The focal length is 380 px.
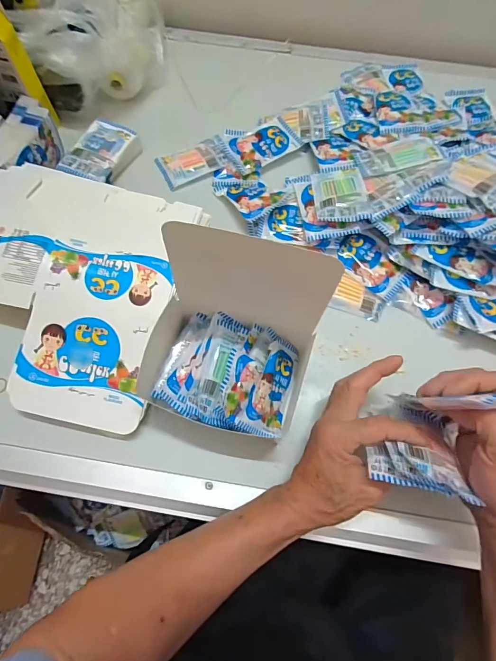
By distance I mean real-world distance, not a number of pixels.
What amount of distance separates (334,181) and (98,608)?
503 mm

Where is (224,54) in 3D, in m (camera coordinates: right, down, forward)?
(-0.041, -0.469, 0.638)

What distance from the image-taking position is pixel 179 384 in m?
0.375

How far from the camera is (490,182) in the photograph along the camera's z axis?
1.406 ft

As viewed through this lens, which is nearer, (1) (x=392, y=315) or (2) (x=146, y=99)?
(1) (x=392, y=315)

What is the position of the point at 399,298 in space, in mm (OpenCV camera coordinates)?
(185, -39, 460)

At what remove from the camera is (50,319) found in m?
0.395

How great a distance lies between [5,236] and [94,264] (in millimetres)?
108

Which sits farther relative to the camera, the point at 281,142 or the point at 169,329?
the point at 281,142

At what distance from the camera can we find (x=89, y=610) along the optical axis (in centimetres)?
28.7

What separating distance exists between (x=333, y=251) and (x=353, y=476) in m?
0.271

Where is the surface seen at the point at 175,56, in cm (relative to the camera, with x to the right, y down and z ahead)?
(-11.9, -45.1, 61.8)

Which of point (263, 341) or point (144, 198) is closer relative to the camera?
point (263, 341)

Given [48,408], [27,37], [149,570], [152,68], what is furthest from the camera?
[152,68]

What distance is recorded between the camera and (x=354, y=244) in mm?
474

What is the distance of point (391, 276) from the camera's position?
1.512 ft

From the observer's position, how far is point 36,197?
16.83 inches

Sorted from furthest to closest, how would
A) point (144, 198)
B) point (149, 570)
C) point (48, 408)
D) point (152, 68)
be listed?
point (152, 68) → point (144, 198) → point (48, 408) → point (149, 570)

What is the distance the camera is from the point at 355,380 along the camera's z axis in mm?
342

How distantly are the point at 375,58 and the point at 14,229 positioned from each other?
0.618 meters

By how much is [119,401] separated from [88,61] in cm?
44.3

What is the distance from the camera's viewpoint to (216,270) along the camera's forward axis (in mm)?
315

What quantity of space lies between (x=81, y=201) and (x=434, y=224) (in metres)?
0.416
